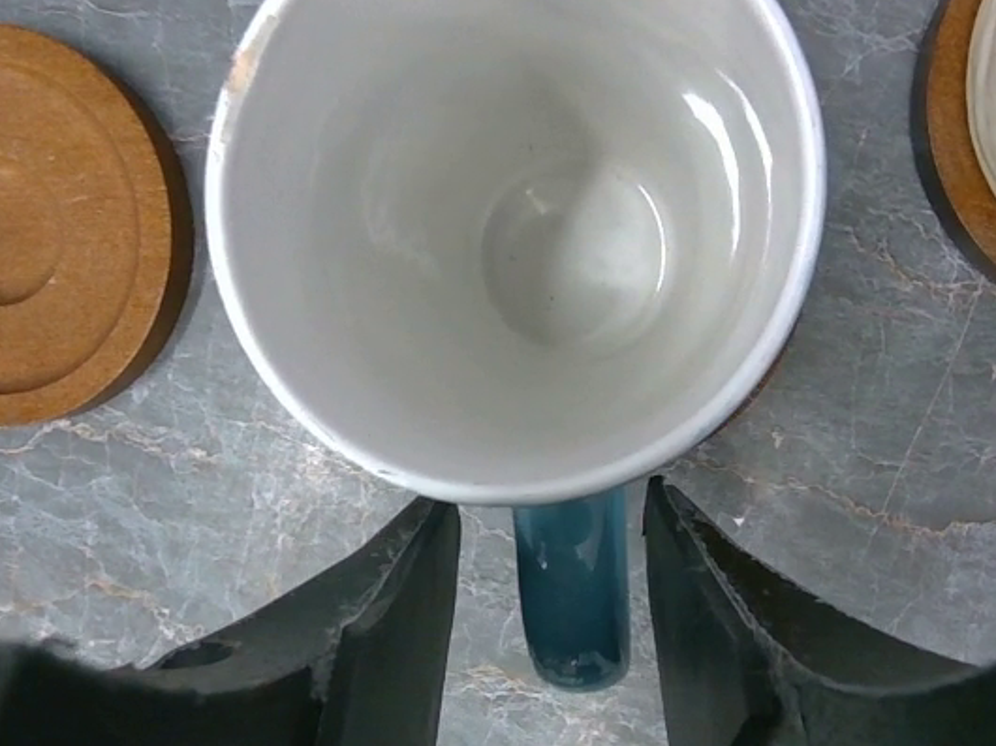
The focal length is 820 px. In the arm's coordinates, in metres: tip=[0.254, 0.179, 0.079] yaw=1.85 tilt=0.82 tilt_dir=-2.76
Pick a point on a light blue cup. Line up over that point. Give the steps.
Light blue cup: pixel (406, 275)
Going straight down, the gripper lands at: (551, 501)
Gap right in the image: about -0.024 m
Gap up in the image: about 0.040 m
Image right, in the arm's axes = (cos(yaw), sin(yaw)) = (cos(1.85), sin(1.85)) = (-0.276, 0.961)
Image up, in the arm's axes = (-sin(yaw), cos(yaw)) = (-0.961, -0.276)
Move = gap right * image right + gap up * image up = -0.024 * (-0.276, 0.961) + 0.040 * (-0.961, -0.276) = (-0.032, -0.034) m
Goal = tip + move = (0.254, 0.179) + (-0.032, -0.034) = (0.222, 0.145) m
Distance to move = sqrt((-0.032)^2 + (-0.034)^2) = 0.047 m
Lined up before the move (within 0.02 m)? 0.047 >= 0.02, so no
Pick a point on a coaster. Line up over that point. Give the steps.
Coaster: pixel (2, 215)
Going straight down, the gripper lands at: (551, 501)
Gap right in the image: about -0.163 m
Gap up in the image: about 0.066 m
Image right, in the arm's axes = (cos(yaw), sin(yaw)) = (cos(1.85), sin(1.85)) = (-0.276, 0.961)
Image up, in the arm's axes = (-sin(yaw), cos(yaw)) = (-0.961, -0.276)
Move = gap right * image right + gap up * image up = -0.163 * (-0.276, 0.961) + 0.066 * (-0.961, -0.276) = (-0.018, -0.175) m
Goal = tip + move = (0.254, 0.179) + (-0.018, -0.175) = (0.236, 0.004) m
Distance to move = sqrt((-0.018)^2 + (-0.175)^2) = 0.176 m
Lined up before the move (within 0.02 m)? 0.176 >= 0.02, so no
